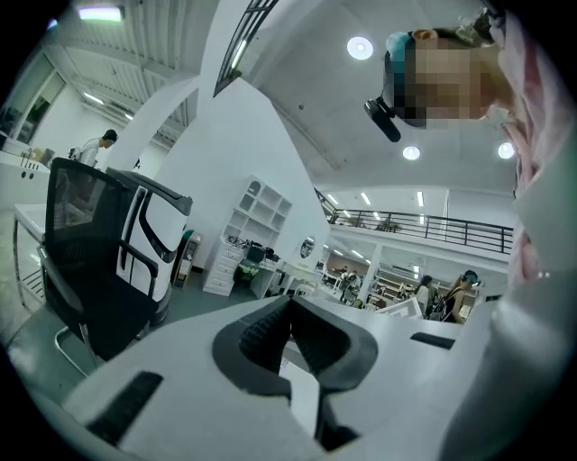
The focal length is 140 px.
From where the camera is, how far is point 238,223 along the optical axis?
82.65 inches

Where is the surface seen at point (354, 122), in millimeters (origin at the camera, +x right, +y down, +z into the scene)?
(2419, -3903, 3839)

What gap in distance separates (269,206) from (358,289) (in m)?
5.001

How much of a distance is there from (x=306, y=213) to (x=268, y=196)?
109.3 centimetres

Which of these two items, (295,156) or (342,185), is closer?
(295,156)

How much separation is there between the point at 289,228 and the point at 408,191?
571.4 cm

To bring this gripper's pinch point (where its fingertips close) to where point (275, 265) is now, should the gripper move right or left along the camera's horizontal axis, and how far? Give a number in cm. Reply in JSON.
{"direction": "left", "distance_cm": 20.7}

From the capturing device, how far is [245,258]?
5.926 ft

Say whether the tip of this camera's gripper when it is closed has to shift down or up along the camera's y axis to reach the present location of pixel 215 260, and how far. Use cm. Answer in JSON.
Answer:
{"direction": "down", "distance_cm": 35.1}

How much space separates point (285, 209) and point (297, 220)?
0.480 meters

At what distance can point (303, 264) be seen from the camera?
3.282 metres

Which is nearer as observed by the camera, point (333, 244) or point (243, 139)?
point (243, 139)

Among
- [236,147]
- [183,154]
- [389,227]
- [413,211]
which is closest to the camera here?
[183,154]

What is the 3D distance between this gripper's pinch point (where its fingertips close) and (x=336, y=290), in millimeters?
6720

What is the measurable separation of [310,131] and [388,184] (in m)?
3.966

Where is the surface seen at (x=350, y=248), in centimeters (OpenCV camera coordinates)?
(309.8, 95.9, 634.3)

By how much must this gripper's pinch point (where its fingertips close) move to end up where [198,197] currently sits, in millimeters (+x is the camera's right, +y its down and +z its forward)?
(-1375, -548, 1734)

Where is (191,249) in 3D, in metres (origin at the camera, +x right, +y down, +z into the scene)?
(-1.102, 0.232, 1.360)

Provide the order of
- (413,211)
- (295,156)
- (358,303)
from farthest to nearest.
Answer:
(413,211) → (358,303) → (295,156)

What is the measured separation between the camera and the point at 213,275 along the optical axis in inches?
63.93

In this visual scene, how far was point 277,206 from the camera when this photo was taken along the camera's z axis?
2.428 meters

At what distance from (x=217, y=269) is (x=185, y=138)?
205.4 cm

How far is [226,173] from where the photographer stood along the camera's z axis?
2.011m

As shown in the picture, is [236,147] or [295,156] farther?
[295,156]

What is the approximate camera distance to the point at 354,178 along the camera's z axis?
5.718 m

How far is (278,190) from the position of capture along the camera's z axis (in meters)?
2.540

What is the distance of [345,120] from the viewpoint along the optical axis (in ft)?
12.953
